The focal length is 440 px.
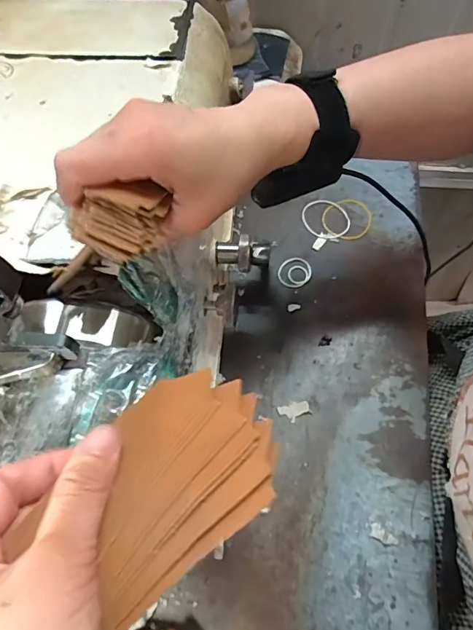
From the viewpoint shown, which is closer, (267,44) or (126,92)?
(126,92)

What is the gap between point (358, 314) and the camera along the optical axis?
41.1cm

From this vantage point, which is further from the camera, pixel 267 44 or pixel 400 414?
pixel 267 44

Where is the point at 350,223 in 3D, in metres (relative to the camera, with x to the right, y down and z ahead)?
(0.126, -0.101, 0.455)

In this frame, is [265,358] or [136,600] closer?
[136,600]

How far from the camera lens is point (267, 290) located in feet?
1.413

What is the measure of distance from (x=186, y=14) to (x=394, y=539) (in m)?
0.496

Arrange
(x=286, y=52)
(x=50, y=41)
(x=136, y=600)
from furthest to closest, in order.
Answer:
(x=286, y=52) → (x=50, y=41) → (x=136, y=600)

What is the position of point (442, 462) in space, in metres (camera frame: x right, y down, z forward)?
(0.164, 0.115, 0.341)

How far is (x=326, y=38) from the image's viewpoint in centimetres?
61.6

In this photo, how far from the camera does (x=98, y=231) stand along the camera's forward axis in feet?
0.766

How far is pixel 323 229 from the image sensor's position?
1.479ft

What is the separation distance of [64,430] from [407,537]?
0.250 metres

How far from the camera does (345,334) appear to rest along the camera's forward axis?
40.2cm

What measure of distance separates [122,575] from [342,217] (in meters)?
0.379

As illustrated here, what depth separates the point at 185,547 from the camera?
0.184 m

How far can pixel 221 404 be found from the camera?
0.227 metres

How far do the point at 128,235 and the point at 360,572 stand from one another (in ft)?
0.914

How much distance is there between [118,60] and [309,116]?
0.224 m

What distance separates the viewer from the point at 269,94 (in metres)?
0.255

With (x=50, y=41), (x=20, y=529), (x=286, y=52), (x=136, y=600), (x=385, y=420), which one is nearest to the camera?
(x=136, y=600)

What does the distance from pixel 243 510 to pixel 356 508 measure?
183 millimetres

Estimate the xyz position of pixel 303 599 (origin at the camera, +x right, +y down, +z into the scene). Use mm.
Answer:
(49, 192, 317)
